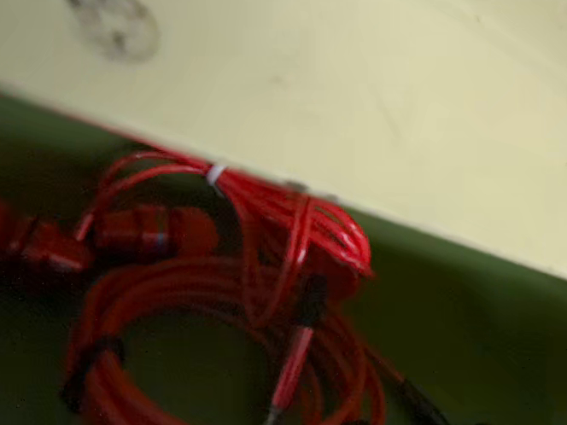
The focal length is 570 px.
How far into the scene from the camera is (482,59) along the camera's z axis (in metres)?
0.110

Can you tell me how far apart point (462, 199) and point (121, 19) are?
0.051m

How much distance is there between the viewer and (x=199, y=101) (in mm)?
74

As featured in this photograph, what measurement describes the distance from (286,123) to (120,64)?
19 mm

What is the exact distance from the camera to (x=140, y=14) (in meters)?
0.077

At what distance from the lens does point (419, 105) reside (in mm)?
94

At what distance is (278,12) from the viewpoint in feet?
0.289

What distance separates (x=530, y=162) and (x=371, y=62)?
0.124 ft

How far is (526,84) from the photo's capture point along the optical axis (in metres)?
0.115

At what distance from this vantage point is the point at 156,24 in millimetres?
77

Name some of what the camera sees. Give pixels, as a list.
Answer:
- red earphones (221,349)

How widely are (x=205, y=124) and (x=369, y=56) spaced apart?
33 millimetres

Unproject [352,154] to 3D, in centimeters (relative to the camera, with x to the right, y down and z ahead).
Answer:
(1.0, -0.8, 8.2)

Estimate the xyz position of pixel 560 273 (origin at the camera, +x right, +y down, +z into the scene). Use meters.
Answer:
(0.050, 0.010, 0.096)

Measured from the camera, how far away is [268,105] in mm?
79
